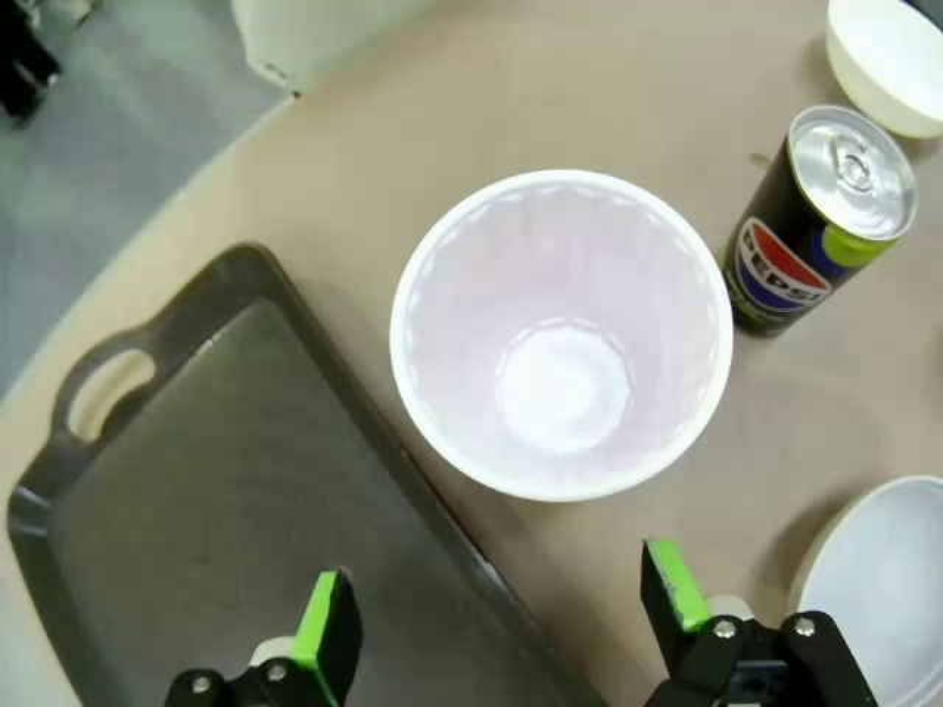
(1) 50 mm wide hole, the white cup located at (x=560, y=330) pass or not
A. Yes B. No
Solution: B
(2) What is the true 3D distance from the Pepsi can located at (x=809, y=221) to the white cup located at (x=560, y=330)?
A. 133 mm B. 67 mm
Solution: A
(3) Distance from camera: which is greater, the white cup located at (x=560, y=330) or the Pepsi can located at (x=809, y=221)?
A. the Pepsi can B. the white cup
Solution: B
